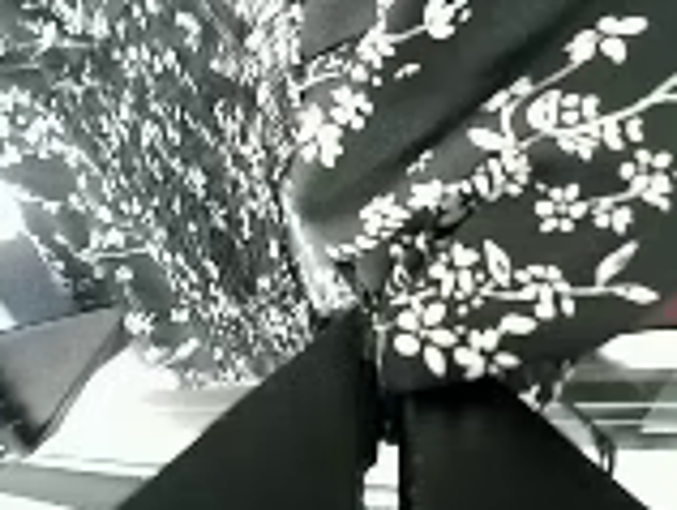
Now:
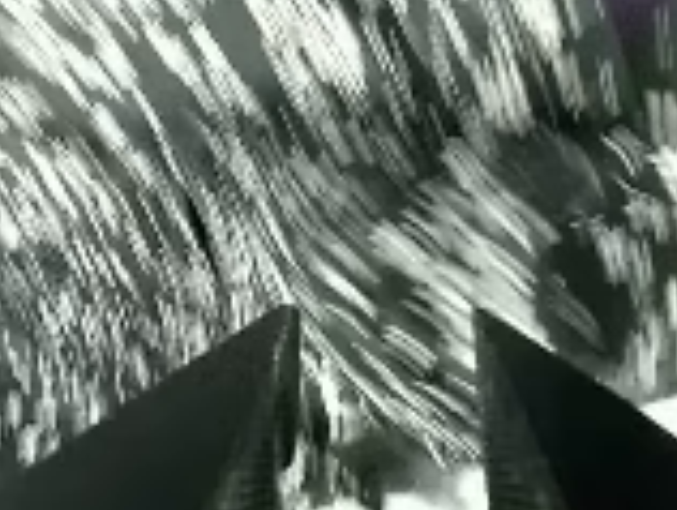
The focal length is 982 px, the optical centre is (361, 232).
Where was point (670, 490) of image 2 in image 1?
on the gripper
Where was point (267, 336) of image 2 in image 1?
on the gripper
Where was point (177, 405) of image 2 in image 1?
on the gripper
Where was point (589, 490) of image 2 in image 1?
on the gripper
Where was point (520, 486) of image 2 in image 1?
on the gripper
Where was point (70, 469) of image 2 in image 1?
on the gripper
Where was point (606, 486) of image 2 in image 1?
on the gripper
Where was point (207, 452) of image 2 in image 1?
on the gripper
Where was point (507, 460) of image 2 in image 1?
on the gripper
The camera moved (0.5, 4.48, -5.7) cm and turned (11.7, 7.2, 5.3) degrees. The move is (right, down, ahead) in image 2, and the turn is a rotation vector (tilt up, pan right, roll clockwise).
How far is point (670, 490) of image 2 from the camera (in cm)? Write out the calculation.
In image 1: it moves with the camera, so can't triangulate
Estimated depth ≈ 10.6 cm
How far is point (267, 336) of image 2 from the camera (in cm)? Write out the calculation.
In image 1: it moves with the camera, so can't triangulate
Estimated depth ≈ 14.1 cm
